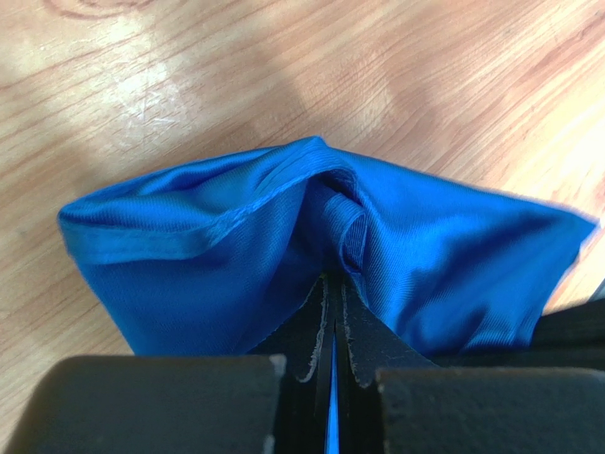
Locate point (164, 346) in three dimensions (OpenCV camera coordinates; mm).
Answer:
(-39, 34, 119)

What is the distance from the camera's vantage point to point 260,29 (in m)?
0.11

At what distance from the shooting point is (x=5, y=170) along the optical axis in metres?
0.09

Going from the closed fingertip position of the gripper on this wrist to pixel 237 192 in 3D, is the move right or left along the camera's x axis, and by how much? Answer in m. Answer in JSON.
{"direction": "left", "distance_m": 0.030}

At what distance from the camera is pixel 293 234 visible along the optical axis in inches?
5.15

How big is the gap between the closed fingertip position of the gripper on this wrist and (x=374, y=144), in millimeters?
53

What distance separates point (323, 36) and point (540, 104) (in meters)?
0.14

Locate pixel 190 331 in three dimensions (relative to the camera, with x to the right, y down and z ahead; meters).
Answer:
(-0.032, 0.030, 0.120)

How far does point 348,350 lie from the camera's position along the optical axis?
0.08 meters

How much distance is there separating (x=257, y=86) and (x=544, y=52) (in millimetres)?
161

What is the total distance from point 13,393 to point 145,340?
0.03 metres

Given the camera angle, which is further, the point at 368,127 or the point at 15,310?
the point at 368,127

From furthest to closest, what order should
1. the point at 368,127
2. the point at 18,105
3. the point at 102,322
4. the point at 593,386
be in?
the point at 368,127 > the point at 102,322 > the point at 18,105 > the point at 593,386

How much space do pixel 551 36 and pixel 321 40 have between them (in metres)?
0.14

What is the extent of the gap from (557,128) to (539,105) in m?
0.03

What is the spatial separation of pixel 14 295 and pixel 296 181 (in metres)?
0.07

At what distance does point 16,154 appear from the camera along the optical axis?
3.67 inches

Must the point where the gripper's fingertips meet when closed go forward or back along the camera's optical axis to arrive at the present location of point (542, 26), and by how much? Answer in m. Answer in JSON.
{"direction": "forward", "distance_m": 0.038}

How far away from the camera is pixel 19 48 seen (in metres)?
0.09

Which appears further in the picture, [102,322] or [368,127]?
[368,127]

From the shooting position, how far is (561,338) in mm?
104

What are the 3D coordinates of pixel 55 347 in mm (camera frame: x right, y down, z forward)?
(-63, 31, 110)

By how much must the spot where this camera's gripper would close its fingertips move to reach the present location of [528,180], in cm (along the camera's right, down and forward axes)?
(11.8, -4.7, 7.6)

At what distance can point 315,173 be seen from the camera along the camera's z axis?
12.1 centimetres

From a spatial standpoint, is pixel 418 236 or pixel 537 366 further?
pixel 418 236

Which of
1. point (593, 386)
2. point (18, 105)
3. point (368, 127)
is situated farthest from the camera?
point (368, 127)

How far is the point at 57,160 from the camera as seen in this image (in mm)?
97
